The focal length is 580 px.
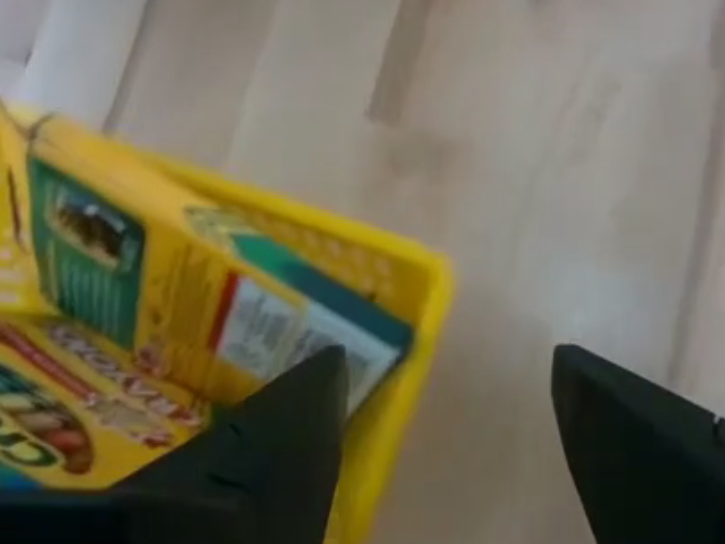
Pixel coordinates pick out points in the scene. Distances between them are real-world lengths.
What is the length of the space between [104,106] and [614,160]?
0.610 ft

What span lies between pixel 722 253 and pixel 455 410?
102 mm

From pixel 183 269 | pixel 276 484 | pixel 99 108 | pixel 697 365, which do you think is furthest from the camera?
pixel 99 108

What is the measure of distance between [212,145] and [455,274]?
99 mm

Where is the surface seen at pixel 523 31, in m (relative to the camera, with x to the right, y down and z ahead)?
(0.057, -0.086, 0.201)

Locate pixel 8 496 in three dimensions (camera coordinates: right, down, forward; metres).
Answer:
(-0.021, 0.014, 0.036)

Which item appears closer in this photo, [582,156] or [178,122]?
[582,156]

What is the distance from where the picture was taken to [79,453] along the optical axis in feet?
0.358

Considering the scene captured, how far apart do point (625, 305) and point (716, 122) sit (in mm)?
70

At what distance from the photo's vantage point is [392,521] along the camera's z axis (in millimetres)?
187

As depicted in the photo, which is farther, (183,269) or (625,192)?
(625,192)

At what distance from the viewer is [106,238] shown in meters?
0.142

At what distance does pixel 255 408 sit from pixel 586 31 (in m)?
0.184

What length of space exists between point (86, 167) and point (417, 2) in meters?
0.133

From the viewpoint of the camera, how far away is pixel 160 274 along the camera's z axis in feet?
0.463

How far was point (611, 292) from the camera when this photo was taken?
7.32 inches

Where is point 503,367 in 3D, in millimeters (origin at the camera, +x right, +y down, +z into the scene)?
(47, 31, 188)

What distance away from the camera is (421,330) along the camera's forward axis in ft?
0.455

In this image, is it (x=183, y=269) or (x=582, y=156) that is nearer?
(x=183, y=269)

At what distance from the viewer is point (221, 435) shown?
0.070 metres

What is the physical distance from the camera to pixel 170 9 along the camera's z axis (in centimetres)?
22.3

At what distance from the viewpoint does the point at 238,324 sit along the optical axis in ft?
0.457

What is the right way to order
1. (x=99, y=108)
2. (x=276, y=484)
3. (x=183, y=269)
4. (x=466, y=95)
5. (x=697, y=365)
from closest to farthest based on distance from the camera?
(x=276, y=484)
(x=183, y=269)
(x=697, y=365)
(x=466, y=95)
(x=99, y=108)
